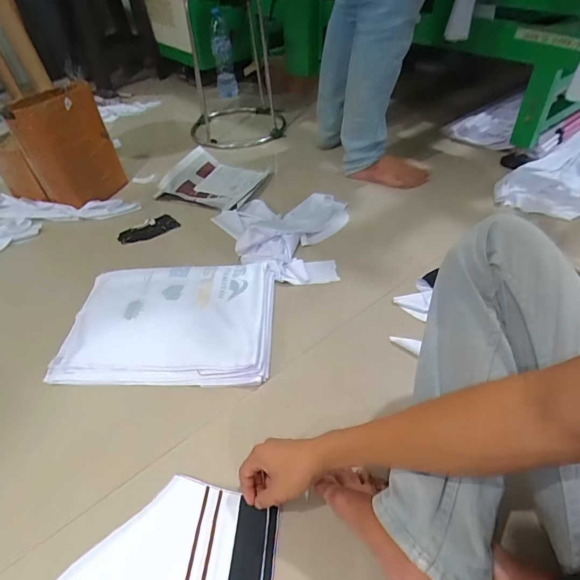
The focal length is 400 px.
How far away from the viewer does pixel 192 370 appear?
0.706m

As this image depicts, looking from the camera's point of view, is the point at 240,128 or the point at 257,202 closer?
the point at 257,202

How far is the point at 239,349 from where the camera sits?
722 millimetres

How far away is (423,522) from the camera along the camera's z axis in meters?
0.419

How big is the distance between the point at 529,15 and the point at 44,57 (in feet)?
7.524

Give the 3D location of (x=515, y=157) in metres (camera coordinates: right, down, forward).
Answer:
(0.709, -0.416, 1.264)

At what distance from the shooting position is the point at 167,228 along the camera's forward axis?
1058 mm

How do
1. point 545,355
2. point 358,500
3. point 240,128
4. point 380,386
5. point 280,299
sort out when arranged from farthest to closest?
1. point 240,128
2. point 280,299
3. point 380,386
4. point 358,500
5. point 545,355

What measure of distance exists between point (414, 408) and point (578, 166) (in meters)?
1.202

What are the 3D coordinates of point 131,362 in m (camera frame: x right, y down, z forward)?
(-0.287, 0.131, 0.725)

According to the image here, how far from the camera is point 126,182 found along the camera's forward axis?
1300mm

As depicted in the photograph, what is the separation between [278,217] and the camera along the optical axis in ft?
3.402

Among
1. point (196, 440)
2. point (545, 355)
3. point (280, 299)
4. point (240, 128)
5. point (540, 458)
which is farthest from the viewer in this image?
point (240, 128)

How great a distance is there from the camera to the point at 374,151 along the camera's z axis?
1.162 m

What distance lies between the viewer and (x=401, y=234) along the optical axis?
97.2 centimetres

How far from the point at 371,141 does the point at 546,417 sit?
972 millimetres

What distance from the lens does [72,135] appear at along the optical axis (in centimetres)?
113.6

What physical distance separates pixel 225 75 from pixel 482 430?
2.099 metres

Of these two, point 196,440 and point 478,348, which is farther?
point 196,440

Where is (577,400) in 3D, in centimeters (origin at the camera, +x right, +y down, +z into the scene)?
(22.6, 8.6, 31.5)

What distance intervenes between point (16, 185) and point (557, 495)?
1.557 m

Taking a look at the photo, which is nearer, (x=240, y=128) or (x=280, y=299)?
(x=280, y=299)

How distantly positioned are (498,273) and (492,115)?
122.7 cm
